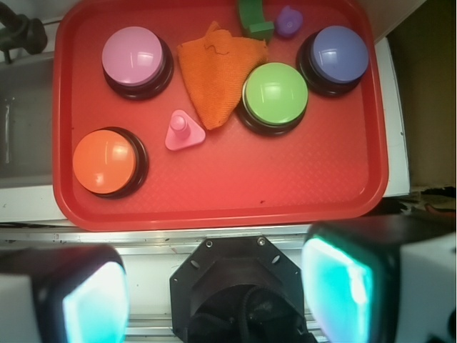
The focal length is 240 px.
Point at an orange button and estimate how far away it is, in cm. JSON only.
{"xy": [103, 156], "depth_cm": 25.8}
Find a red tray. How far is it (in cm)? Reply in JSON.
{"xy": [319, 171], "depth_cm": 29.4}
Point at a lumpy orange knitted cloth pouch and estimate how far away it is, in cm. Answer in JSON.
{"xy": [218, 61], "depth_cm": 24.8}
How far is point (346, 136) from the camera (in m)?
0.30
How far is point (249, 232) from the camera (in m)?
0.28
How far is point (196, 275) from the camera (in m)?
0.26
